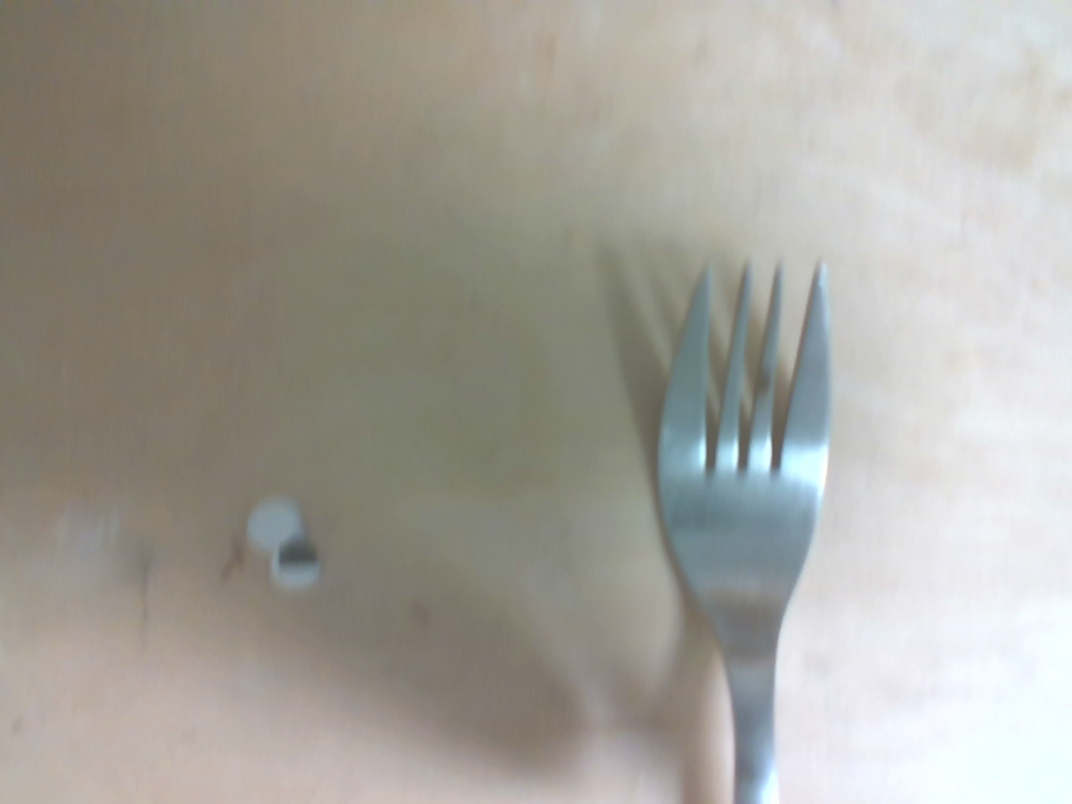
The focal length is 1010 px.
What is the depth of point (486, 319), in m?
0.17
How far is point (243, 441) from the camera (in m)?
0.17
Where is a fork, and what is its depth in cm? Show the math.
Position in the image: (739, 515)
Edge pixels: (666, 528), (812, 536)
Apparent span = sqrt((812 - 666)^2 + (536 - 528)^2) = 146 px
Real span ≈ 2.4 cm
Distance from the camera = focal length * real span / apparent span = 1010 * 2.4 / 146 = 16.6 cm
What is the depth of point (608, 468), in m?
0.17
